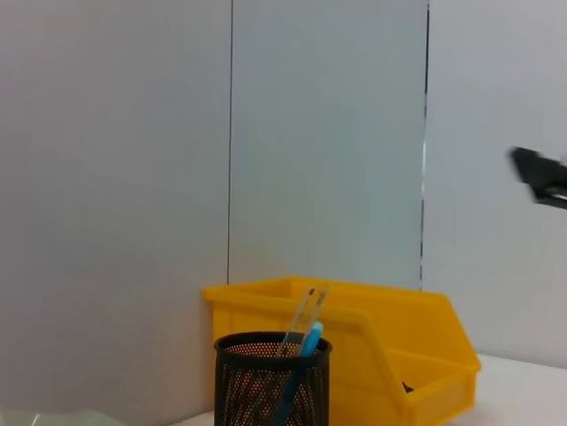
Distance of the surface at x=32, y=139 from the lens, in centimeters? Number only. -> 44.3
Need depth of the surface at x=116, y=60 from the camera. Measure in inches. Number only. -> 19.6
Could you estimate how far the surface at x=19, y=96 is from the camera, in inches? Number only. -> 17.1
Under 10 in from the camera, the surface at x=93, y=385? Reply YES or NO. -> NO
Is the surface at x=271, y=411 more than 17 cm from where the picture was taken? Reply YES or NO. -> YES
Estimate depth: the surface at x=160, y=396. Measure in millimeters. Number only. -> 539
